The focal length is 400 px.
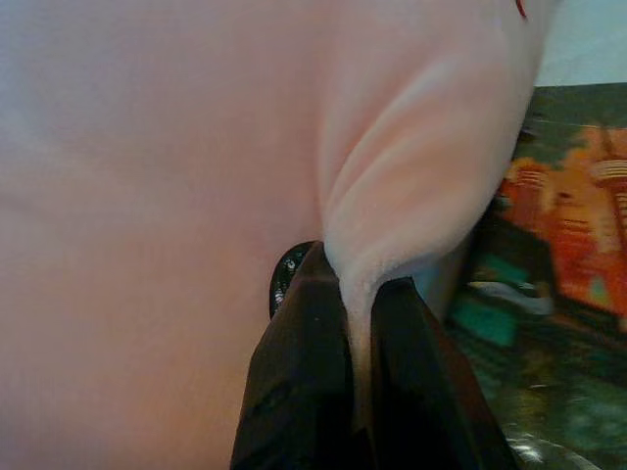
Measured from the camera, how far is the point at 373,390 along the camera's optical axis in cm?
6.4

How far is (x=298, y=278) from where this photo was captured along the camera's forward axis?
73mm

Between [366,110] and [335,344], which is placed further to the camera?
[366,110]

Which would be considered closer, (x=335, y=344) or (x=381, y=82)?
(x=335, y=344)

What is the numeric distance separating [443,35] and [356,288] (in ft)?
0.236

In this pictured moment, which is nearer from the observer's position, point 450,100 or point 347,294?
point 347,294

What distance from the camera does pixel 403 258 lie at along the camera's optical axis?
0.225 ft

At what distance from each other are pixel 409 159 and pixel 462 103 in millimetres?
26

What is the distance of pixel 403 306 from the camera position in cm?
6.5

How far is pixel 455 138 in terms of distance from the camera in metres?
0.089

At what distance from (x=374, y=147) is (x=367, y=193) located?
1.4 centimetres

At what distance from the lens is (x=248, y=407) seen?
6.1cm

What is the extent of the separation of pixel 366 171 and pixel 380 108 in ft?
0.068

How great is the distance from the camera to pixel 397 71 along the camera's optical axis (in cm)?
9.6

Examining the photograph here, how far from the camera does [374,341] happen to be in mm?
64

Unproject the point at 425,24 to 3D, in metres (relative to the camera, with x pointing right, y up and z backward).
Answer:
(0.028, 0.052, -0.100)

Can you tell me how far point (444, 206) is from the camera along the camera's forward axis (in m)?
0.076

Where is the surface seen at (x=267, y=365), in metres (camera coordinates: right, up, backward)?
(-0.007, -0.021, -0.062)

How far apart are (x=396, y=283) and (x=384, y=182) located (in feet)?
0.069

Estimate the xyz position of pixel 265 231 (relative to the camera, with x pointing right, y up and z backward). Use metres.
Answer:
(-0.012, 0.000, -0.104)
